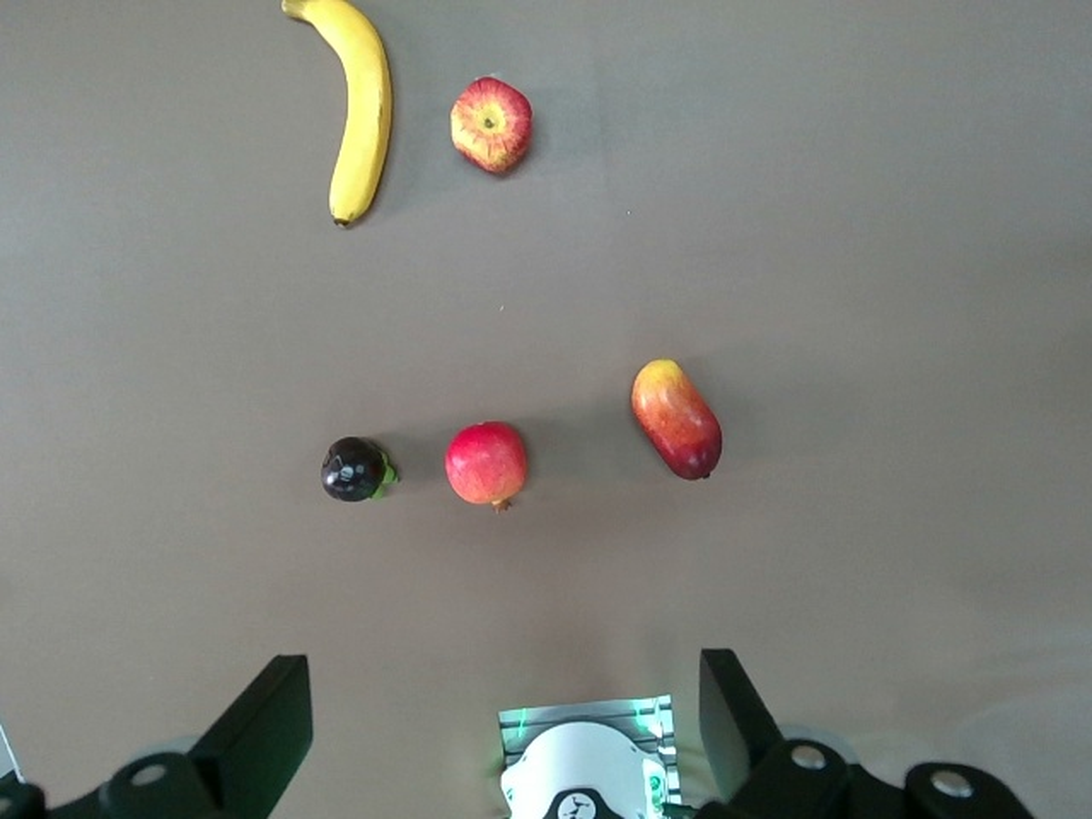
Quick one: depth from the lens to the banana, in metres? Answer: 0.568
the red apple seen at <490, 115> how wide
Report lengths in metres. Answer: 0.067
